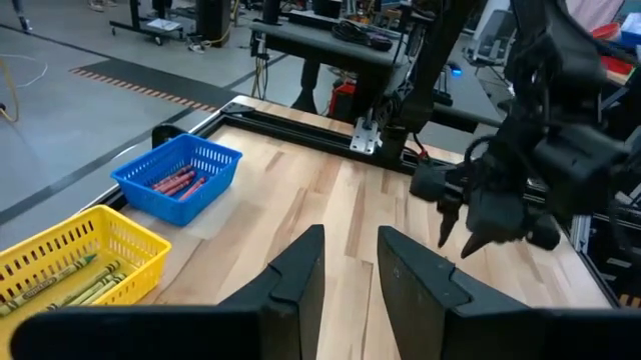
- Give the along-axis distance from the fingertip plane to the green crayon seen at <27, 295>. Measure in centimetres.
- 16.2 cm
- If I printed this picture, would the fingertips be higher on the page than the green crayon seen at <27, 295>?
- yes
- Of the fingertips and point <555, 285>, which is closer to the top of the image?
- the fingertips
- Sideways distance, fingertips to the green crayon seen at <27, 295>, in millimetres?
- 302 mm left
